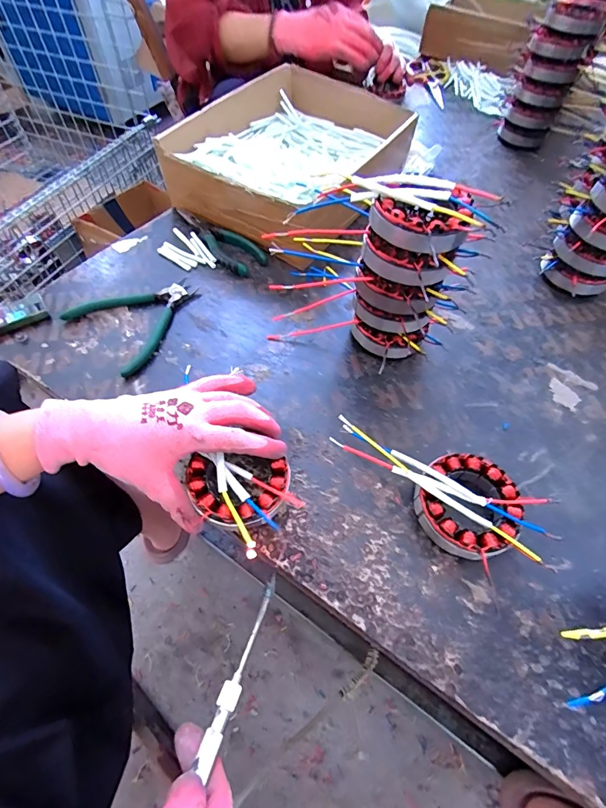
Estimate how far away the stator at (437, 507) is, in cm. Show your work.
Opposite edges: (342, 425), (541, 559)
True span ≈ 21.6 cm
Span in the image = sqrt((541 - 342)^2 + (559 - 425)^2) = 240 px
Focal length ≈ 390 px
Distance = focal length * true span / span in the image = 390 * 21.6 / 240 = 35.1 cm
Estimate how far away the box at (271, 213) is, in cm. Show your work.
Opposite edges: (153, 140), (413, 140)
True span ≈ 39.6 cm
Span in the image = 413 - 153 = 260 px
Distance = focal length * true span / span in the image = 390 * 39.6 / 260 = 59.4 cm
